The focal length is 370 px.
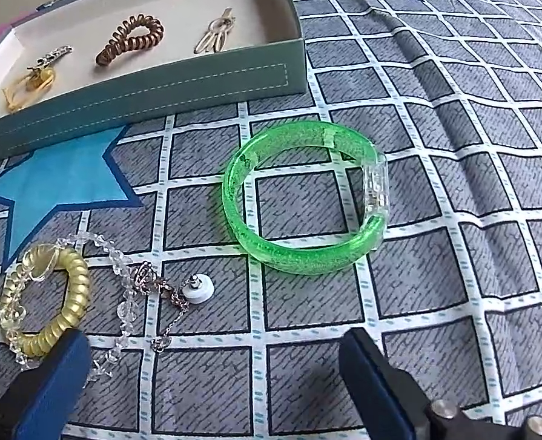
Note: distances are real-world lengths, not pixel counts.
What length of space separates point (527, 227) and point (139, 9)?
14.31 inches

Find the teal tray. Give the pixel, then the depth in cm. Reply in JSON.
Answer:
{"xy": [126, 95], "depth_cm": 18.9}

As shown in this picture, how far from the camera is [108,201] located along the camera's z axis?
0.18 meters

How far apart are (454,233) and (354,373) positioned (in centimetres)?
7.8

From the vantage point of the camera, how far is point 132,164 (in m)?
0.19

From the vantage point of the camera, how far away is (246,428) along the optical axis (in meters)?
0.12

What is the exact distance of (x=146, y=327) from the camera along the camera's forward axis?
0.14 meters

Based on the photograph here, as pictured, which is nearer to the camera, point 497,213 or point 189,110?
point 497,213

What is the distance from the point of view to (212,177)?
178mm

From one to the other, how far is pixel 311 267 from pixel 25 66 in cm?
34.3

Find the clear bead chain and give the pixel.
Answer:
[126,301]

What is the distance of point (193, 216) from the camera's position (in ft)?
0.55

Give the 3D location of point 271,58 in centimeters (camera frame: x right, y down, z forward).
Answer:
(0.2, -8.4, 18.3)

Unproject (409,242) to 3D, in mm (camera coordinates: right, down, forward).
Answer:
(58, 9, 149)

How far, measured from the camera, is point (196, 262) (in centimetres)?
15.3

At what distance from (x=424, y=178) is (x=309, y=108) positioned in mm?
73

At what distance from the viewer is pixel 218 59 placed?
17.9cm

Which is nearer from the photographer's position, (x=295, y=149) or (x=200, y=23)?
(x=295, y=149)

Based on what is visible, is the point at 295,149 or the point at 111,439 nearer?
the point at 111,439

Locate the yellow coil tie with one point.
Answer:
[48, 301]
